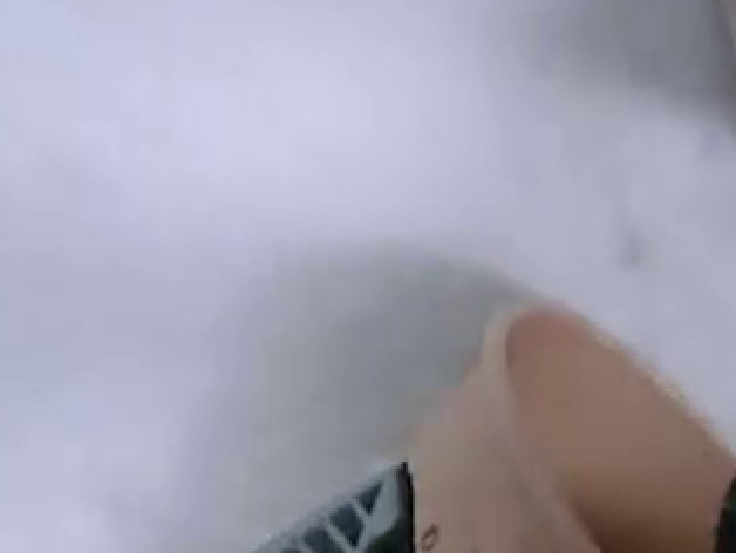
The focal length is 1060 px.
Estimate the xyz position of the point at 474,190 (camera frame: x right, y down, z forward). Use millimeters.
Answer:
(18, -15, 179)

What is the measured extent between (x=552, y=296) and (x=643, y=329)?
0.055ft

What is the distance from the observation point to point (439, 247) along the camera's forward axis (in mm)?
182

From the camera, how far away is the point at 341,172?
18.2 centimetres

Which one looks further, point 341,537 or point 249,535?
point 249,535

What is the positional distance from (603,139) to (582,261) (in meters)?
0.021

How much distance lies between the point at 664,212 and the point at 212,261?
0.079 meters

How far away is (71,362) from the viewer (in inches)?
7.75

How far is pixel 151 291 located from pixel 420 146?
0.054 meters

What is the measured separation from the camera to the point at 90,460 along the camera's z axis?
201 mm

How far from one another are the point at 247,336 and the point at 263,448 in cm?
2.1

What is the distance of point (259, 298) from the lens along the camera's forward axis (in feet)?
0.620

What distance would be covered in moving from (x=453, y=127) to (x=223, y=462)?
0.244ft

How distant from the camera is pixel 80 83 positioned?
18.5 centimetres

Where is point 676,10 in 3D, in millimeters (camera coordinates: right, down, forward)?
(49, -43, 168)

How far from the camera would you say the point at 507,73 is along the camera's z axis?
0.174m

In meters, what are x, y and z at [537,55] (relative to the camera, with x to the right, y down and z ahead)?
(0.028, -0.036, 0.173)

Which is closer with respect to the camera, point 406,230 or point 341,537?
point 341,537

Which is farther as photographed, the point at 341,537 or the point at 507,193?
the point at 507,193

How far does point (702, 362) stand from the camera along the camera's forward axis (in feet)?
0.588

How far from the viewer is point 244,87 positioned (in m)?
0.181
